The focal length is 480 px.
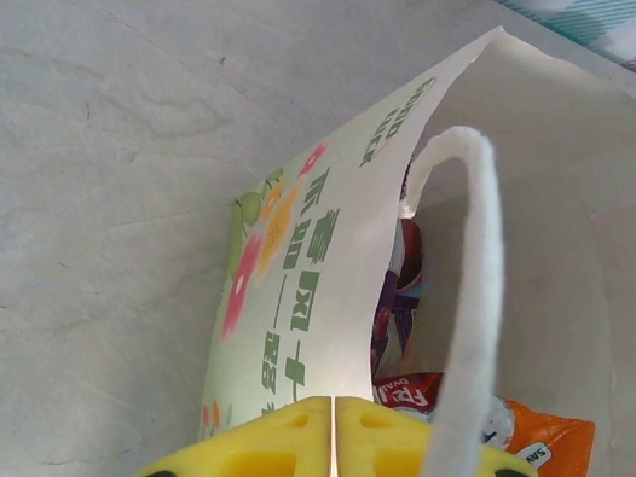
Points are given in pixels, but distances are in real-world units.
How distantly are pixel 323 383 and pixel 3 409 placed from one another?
25.8 cm

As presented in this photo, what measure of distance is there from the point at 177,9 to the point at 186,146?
0.374ft

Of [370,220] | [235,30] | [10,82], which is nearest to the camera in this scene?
[370,220]

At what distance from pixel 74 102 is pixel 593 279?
34.4 cm

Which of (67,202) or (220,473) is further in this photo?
(67,202)

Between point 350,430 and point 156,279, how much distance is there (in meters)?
0.291

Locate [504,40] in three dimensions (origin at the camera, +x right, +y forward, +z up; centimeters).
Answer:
(5.9, 14.9, 6.3)

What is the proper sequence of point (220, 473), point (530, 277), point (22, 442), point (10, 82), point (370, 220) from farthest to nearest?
point (10, 82) → point (22, 442) → point (530, 277) → point (370, 220) → point (220, 473)

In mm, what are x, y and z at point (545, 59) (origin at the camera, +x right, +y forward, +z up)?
(77, 157, 60)

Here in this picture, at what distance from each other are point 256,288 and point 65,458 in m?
0.196

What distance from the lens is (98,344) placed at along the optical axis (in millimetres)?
315

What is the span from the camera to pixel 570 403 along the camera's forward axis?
0.233 m

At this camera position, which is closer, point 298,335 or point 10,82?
point 298,335

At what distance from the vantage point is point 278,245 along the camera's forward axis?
0.199 metres

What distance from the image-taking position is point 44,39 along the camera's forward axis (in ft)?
1.085

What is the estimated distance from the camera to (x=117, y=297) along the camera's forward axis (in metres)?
0.325

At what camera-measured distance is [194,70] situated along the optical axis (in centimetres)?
37.7

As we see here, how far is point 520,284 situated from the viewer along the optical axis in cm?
26.4

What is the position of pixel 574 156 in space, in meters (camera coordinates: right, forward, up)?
(0.120, 0.218, 0.038)

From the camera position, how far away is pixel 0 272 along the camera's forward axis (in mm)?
297

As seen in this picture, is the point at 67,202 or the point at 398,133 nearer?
the point at 398,133

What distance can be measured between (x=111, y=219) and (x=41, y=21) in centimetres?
14.6

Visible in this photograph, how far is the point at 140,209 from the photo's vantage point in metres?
0.342
